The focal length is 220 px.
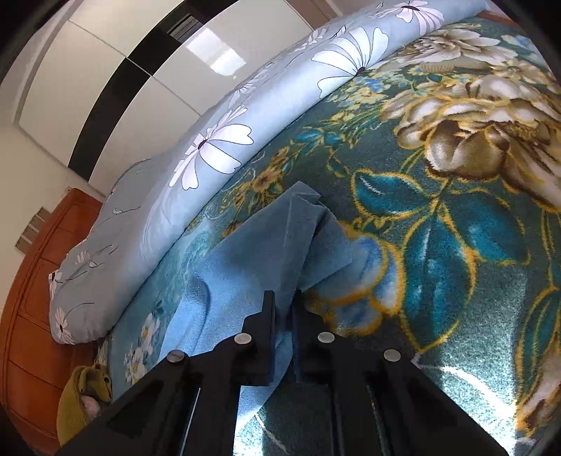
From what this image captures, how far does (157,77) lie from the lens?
0.969m

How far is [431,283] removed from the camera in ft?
0.270

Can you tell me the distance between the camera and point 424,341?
0.238 feet

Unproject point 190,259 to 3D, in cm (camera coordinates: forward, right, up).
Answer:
(27.4, -12.1, -2.4)

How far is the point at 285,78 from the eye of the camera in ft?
0.780

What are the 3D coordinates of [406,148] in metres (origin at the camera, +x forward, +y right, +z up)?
(0.126, 0.093, 0.067)

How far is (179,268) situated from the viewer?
28.8 cm

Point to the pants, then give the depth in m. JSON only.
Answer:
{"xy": [245, 252], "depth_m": 0.173}

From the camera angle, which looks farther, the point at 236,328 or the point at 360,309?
the point at 236,328

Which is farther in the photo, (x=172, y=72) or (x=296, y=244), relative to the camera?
(x=172, y=72)

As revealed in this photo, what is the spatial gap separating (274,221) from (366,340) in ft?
0.361

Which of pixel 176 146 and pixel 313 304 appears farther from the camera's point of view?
pixel 176 146

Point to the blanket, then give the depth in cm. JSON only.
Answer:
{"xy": [455, 245], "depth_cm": 8.0}

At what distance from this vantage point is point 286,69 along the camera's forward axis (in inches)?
10.56

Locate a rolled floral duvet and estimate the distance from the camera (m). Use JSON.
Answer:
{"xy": [245, 123], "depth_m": 0.258}

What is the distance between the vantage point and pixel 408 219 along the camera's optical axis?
0.347 feet

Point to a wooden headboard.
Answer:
(34, 280)

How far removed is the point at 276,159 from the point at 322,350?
0.733ft

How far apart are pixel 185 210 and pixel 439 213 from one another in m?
0.322

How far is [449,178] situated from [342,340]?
0.110m

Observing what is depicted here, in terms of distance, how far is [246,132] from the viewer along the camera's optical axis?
10.27 inches
